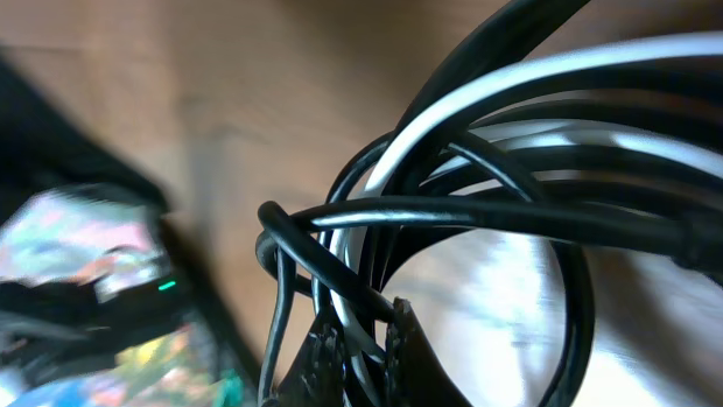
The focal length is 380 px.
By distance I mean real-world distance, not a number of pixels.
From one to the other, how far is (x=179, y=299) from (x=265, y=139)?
245 mm

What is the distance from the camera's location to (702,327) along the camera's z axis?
95 mm

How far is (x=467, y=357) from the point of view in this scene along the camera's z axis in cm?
15.3

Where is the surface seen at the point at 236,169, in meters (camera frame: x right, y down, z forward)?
(-0.097, -0.026, 0.290)

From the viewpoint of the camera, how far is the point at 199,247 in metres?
0.401

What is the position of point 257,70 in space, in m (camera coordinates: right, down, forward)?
(-0.066, -0.084, 0.237)

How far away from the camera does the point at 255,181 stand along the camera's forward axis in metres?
0.267

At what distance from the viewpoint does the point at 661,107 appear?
0.090 metres

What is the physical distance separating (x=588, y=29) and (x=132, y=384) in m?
0.444

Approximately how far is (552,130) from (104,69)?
2.431ft

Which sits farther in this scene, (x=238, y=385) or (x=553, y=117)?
(x=238, y=385)

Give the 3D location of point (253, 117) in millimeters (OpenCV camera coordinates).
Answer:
(-72, -58, 252)

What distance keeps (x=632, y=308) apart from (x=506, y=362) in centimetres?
5.0

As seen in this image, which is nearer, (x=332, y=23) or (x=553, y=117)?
(x=553, y=117)

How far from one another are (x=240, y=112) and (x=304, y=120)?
0.269 feet

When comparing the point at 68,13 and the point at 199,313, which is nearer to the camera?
the point at 199,313

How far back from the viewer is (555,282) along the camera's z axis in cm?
12.0

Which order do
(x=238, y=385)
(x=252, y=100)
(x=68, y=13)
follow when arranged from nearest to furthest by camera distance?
(x=252, y=100) < (x=238, y=385) < (x=68, y=13)

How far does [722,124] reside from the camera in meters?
0.085

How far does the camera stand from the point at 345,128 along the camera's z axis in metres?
0.183

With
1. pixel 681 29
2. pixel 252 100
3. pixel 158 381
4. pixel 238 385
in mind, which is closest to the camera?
pixel 681 29

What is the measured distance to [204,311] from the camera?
39.0 cm

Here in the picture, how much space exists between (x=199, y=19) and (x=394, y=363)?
1.016 feet
